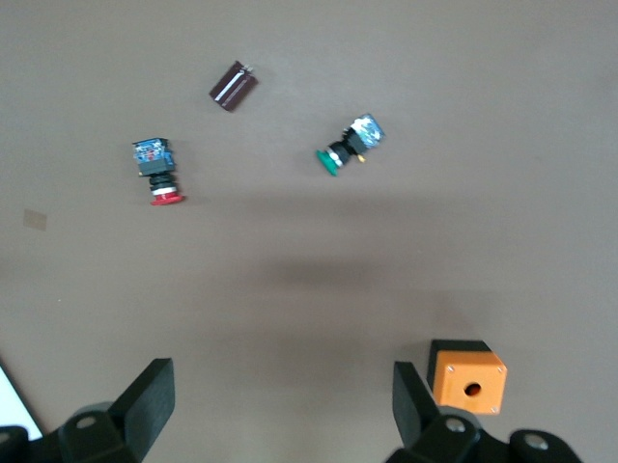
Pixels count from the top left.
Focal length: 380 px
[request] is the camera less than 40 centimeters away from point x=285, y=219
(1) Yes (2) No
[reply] 2
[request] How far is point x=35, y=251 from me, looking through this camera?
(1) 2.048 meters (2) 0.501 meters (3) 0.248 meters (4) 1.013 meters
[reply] 2
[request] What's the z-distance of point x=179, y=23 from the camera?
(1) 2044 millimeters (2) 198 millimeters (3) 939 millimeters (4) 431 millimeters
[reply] 4
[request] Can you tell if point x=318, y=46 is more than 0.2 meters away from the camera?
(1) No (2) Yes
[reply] 2
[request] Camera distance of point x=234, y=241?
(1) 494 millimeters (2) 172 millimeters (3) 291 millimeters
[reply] 1
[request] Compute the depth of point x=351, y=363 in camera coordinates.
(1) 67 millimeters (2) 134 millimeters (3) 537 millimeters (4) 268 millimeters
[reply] 3
